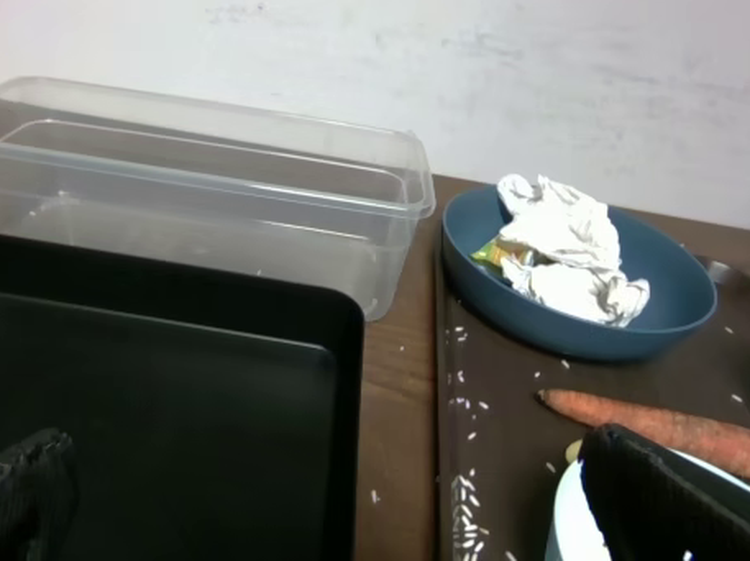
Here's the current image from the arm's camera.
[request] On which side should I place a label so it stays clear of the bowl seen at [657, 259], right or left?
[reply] left
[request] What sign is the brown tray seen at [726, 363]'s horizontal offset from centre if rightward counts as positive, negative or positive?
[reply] positive
